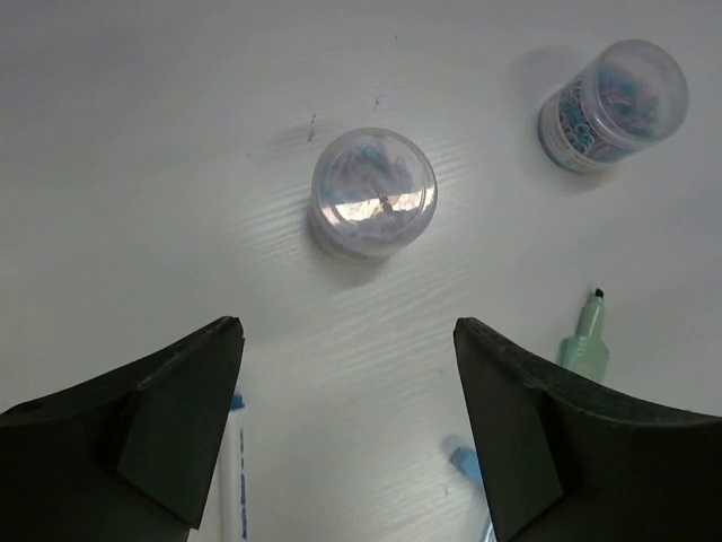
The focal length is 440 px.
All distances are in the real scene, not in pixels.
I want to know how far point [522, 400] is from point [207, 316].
Approx. 7.2in.

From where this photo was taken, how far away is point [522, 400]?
Approx. 3.5in.

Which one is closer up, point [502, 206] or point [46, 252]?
Point [46, 252].

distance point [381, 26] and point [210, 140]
Approx. 4.9in.

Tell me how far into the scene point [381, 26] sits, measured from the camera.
Approx. 10.4in.

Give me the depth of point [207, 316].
Approx. 9.1in.

